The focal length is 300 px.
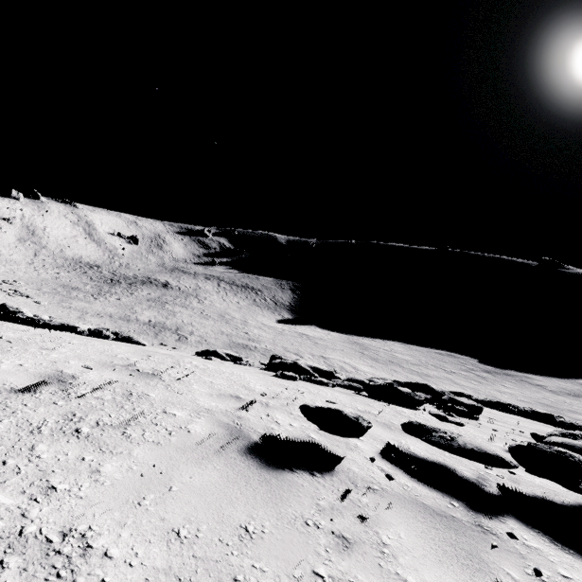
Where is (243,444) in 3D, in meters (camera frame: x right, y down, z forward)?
(-0.44, 1.44, 2.81)

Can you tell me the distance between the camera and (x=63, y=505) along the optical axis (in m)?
1.62

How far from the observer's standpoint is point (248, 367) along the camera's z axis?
836cm

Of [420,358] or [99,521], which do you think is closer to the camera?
[99,521]

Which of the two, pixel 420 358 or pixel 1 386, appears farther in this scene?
pixel 420 358

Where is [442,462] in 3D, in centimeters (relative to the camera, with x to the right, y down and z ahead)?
(180, 205, 357)

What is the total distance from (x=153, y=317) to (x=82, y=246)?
53.1 metres

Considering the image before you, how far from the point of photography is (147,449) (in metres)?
2.35

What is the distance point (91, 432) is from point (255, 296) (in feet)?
237

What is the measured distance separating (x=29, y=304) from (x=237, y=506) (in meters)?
41.4

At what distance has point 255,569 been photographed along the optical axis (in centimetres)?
148

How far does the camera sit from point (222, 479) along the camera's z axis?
218 cm

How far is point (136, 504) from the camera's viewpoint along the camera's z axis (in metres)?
1.74

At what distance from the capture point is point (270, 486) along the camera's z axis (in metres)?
2.21

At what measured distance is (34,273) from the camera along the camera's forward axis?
51800 mm

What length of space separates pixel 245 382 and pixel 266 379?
2.28ft

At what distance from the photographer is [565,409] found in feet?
102

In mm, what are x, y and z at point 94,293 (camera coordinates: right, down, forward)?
(-31261, 595, 47997)

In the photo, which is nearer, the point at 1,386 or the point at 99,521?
the point at 99,521

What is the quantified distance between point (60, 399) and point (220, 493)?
1.99 m

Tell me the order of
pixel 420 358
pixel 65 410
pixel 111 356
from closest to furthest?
pixel 65 410 < pixel 111 356 < pixel 420 358

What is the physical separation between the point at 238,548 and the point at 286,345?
36755 millimetres

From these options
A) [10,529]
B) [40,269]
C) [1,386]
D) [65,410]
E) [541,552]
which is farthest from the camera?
[40,269]
